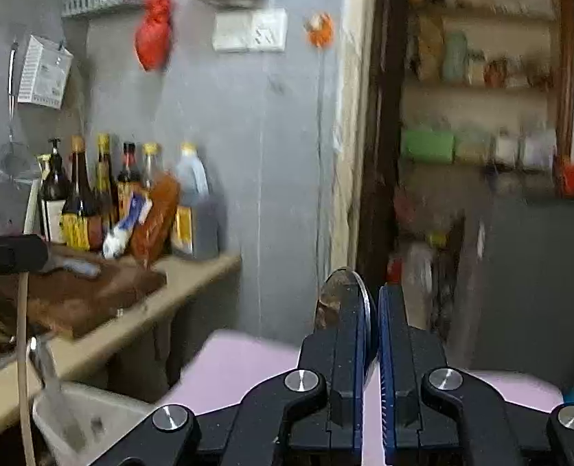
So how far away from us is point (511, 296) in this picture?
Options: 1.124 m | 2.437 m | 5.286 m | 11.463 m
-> 1.124 m
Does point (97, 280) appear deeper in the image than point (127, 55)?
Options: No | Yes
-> No
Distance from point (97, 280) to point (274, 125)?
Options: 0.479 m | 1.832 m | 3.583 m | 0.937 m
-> 0.479 m
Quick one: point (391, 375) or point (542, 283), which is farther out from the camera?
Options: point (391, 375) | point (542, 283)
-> point (542, 283)
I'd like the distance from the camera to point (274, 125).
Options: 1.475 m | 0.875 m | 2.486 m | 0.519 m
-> 0.875 m
